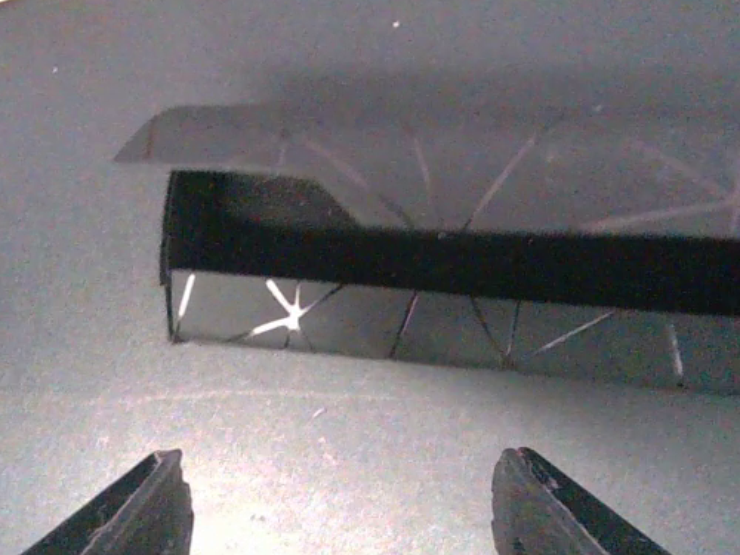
Input: Report the depth value at the spot at pixel [281, 397]. I need it in cm.
Output: About 17.2 cm.
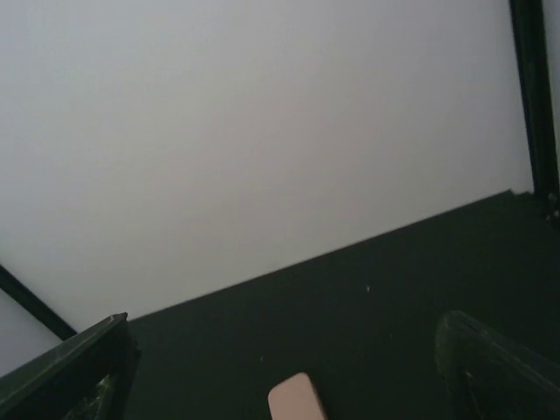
Input: Report the depth value at the spot at pixel [311, 386]. I need it in cm.
Output: About 47.7 cm.
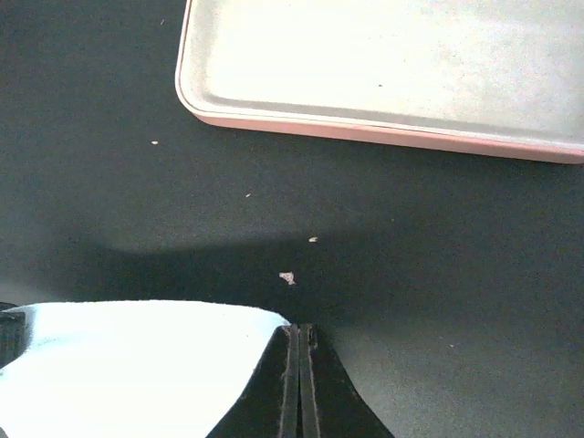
Input: Report the depth value at the spot at pixel [119, 375]. I need it in cm.
Output: About 12.3 cm.
